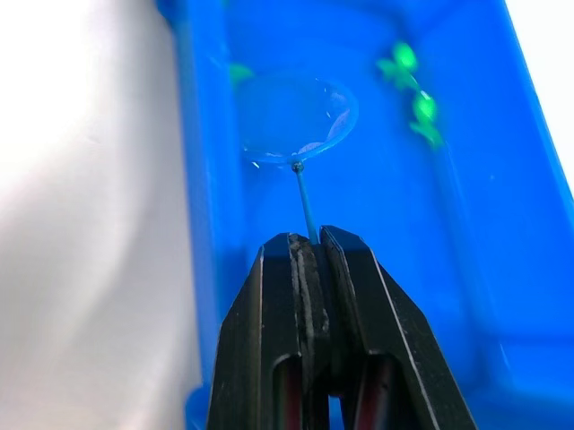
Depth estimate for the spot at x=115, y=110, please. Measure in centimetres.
It's roughly 16.0 centimeters from the lens.
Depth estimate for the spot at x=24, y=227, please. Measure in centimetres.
It's roughly 13.6 centimeters from the lens.
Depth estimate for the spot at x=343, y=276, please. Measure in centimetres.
It's roughly 6.7 centimeters from the lens.
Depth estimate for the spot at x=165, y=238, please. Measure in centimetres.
It's roughly 15.6 centimeters from the lens.
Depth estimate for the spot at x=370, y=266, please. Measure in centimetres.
It's roughly 6.8 centimeters from the lens.
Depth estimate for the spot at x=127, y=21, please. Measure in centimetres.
It's roughly 17.4 centimeters from the lens.
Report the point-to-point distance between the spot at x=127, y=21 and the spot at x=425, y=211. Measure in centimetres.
Around 19.5 centimeters.
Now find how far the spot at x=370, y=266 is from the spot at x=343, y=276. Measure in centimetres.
About 0.6 centimeters.
